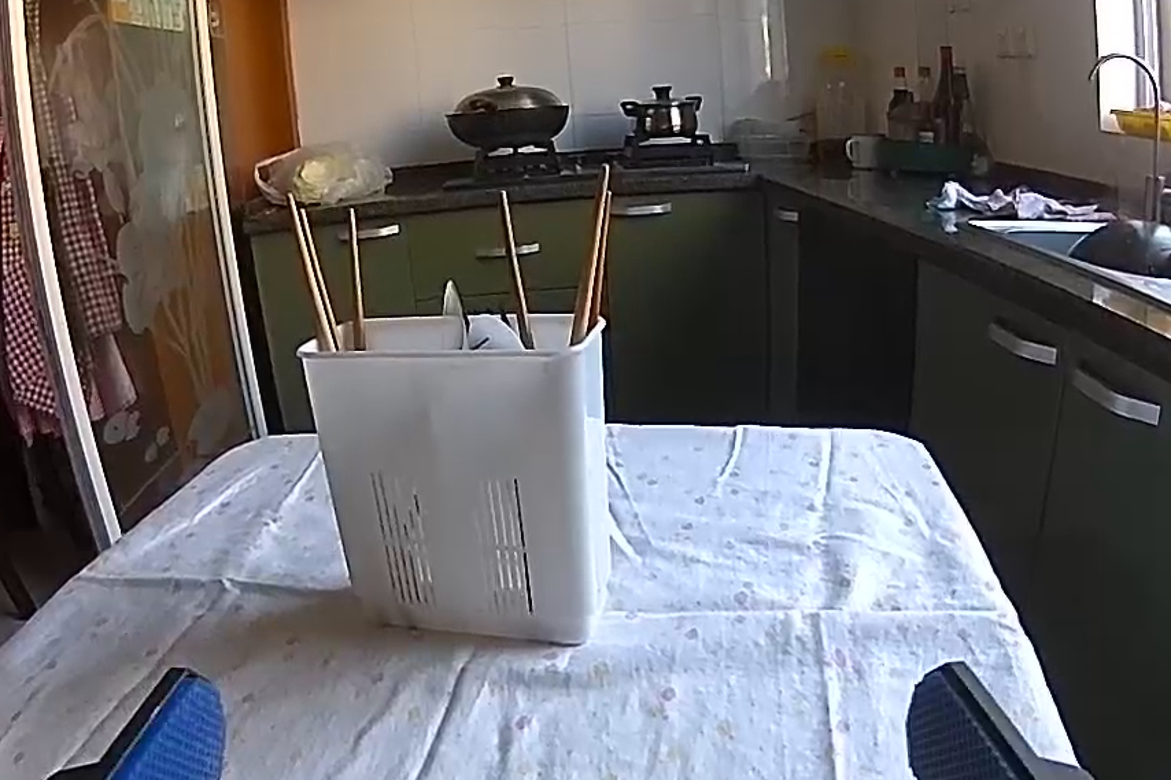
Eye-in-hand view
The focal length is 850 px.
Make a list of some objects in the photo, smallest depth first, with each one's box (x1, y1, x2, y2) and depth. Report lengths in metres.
- green plastic basket: [875, 137, 971, 180]; 1.838 m
- black wok with lid: [447, 75, 569, 152]; 2.010 m

